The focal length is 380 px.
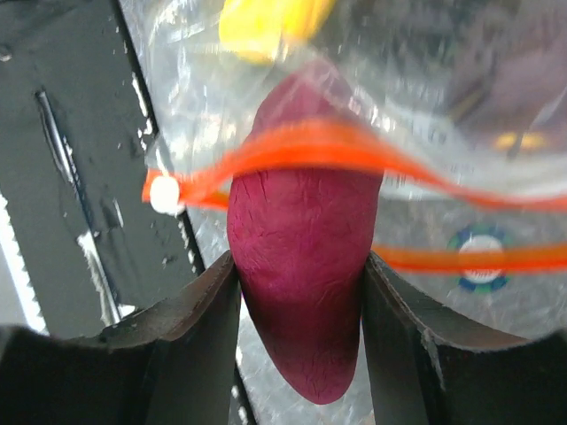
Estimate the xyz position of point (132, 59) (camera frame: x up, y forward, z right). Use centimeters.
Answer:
(9.5, 24.4, -9.4)

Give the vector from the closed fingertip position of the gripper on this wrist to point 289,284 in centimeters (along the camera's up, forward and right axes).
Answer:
(-0.5, -3.1, -0.5)

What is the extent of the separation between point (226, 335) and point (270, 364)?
0.143 metres

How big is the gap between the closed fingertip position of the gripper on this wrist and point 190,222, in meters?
0.117

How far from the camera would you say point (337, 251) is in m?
0.116

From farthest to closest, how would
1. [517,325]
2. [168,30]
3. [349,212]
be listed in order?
[168,30], [517,325], [349,212]

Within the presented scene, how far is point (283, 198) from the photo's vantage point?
0.367 feet

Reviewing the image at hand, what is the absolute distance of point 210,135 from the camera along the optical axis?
0.236 meters

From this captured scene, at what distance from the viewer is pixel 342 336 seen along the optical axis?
0.431ft

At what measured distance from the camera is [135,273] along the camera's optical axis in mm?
253

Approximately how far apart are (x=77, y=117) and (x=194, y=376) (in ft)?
0.739

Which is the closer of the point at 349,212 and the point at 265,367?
the point at 349,212

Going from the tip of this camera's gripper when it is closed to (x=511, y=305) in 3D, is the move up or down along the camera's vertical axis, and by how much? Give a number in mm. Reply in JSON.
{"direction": "down", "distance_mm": 37}

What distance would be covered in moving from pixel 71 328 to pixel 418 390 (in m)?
0.258

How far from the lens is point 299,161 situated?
0.358 feet

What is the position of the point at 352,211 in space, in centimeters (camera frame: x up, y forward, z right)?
(0.0, 11.5, 2.1)

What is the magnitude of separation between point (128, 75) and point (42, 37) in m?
0.062

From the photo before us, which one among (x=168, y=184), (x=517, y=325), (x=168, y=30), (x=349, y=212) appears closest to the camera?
(x=349, y=212)

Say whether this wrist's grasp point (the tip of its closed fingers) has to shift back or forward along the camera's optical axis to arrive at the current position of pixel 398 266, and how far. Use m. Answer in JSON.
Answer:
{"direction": "forward", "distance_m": 0.073}

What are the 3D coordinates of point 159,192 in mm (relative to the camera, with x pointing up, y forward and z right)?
(9, 180, -57)

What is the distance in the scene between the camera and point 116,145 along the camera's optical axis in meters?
0.249

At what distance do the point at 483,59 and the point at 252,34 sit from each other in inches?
4.98

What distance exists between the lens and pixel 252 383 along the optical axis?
0.245m

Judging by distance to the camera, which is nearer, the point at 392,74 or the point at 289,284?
the point at 289,284

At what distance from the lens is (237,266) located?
0.127 m

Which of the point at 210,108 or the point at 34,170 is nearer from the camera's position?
the point at 210,108

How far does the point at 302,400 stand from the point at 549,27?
0.260m
